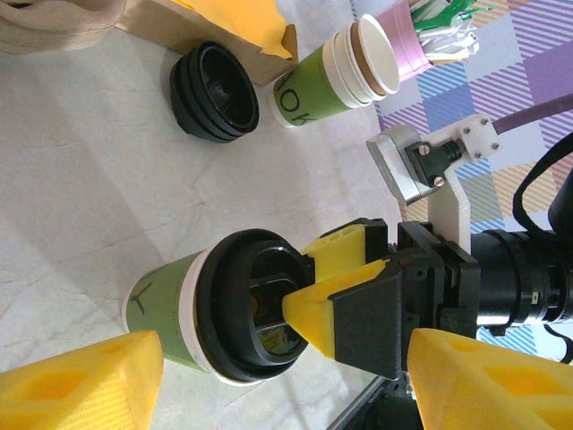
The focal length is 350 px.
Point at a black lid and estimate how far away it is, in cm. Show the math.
Position in the image: (237, 338)
Edges: (245, 380), (260, 229)
Size in the image = √((260 − 245)² + (380 − 229)²) = 152 px
True size ≈ 8.5 cm
Depth = focal length × true size ÷ size in the image = 350 × 8.5 ÷ 152 = 19.6 cm
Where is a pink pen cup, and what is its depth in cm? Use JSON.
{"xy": [395, 20], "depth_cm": 46.9}
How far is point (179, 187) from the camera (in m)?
0.323
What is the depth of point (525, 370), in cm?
6.9
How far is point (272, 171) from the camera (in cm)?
42.8
